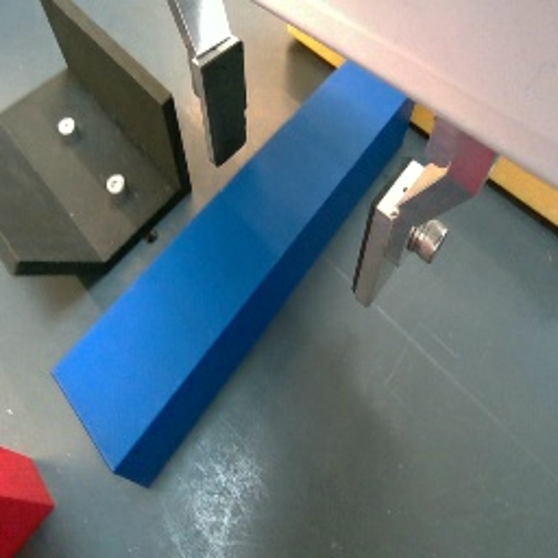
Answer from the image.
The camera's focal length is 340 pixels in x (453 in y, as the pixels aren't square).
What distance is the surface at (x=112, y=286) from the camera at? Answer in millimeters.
171 millimeters
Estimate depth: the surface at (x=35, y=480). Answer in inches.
5.2 inches
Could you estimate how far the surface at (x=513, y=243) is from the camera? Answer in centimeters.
18.3 centimeters
